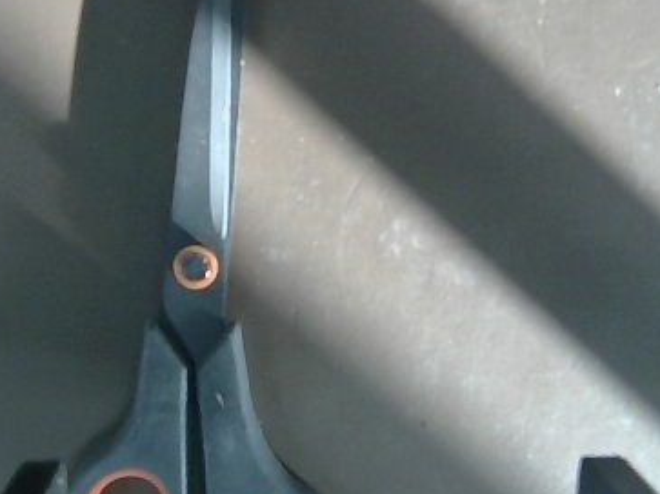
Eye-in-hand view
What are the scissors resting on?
The scissors are resting on a plain greyish-brown surface.
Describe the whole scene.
A pair of scissors with dark handles and orange details lies on the left side of a plain surface, with the blades pointing towards the top of the picture. Broad bands of shadow and light cross the surface. Dark gripper tips show at the bottom corners.
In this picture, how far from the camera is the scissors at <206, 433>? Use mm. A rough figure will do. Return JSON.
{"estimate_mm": 197}
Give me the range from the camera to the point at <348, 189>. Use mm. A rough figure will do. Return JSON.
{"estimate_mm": 199}
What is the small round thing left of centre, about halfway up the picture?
The pivot screw with an orange ring
